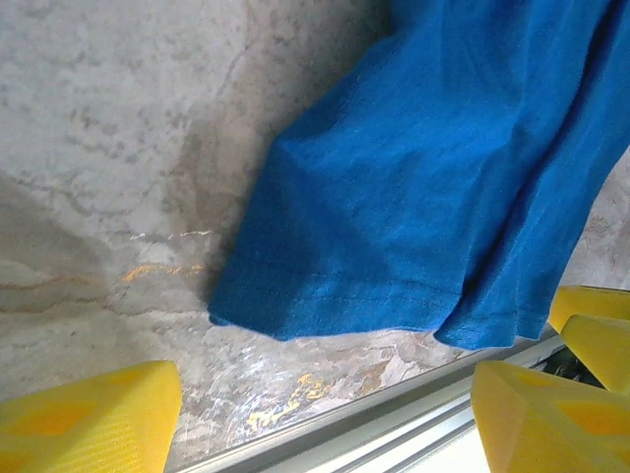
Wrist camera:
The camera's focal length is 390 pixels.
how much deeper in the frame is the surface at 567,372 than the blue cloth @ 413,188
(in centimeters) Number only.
25.8
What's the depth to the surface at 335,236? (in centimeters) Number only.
10.6
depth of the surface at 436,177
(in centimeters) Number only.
12.8
